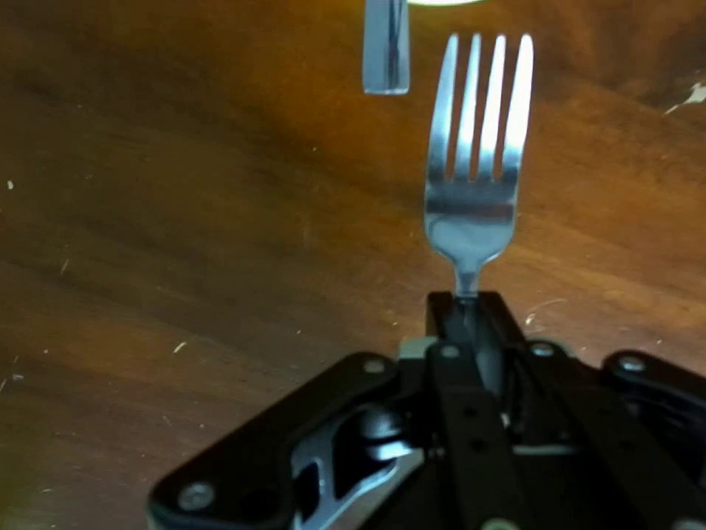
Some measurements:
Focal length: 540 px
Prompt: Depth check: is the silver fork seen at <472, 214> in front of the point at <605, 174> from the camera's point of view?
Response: Yes.

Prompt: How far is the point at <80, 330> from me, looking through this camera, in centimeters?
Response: About 25.3 cm.

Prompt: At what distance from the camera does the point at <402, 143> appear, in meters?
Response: About 0.236 m.

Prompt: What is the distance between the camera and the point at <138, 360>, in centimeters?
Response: About 25.9 cm.

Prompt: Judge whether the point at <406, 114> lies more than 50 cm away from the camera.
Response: No.

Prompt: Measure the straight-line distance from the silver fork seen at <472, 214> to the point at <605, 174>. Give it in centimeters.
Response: About 11.2 cm.

